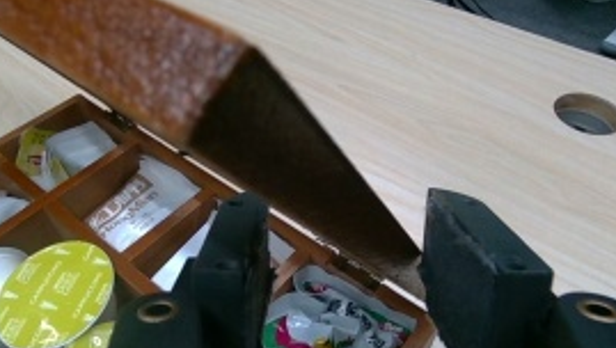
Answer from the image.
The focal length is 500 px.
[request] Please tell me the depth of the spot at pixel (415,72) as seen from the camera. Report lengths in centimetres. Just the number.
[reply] 41.6
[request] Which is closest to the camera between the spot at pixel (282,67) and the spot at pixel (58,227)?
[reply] spot at pixel (58,227)
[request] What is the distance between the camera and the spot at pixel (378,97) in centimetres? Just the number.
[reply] 39.2
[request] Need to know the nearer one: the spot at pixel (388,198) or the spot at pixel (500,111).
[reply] spot at pixel (388,198)
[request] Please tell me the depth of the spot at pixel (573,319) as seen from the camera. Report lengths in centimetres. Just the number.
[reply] 6.5
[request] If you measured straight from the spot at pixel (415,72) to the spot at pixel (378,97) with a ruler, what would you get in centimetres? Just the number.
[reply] 4.8
